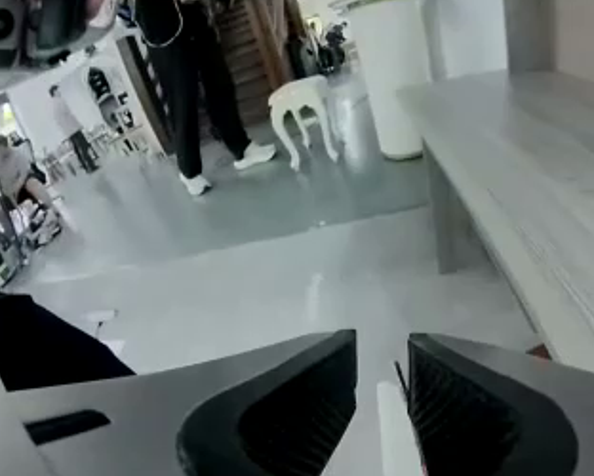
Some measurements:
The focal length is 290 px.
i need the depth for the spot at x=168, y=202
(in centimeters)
176
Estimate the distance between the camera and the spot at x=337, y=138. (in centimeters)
172
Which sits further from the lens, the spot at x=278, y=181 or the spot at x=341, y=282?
spot at x=278, y=181
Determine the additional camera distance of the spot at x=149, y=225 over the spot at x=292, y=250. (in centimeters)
43
